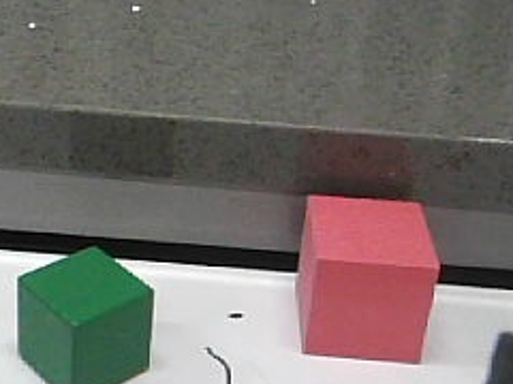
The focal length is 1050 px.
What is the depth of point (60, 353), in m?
0.487
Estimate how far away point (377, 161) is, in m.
0.562
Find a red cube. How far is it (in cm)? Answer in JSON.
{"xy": [368, 259], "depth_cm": 51.0}
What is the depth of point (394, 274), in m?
0.510
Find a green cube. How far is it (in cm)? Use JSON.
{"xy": [84, 312], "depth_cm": 48.1}
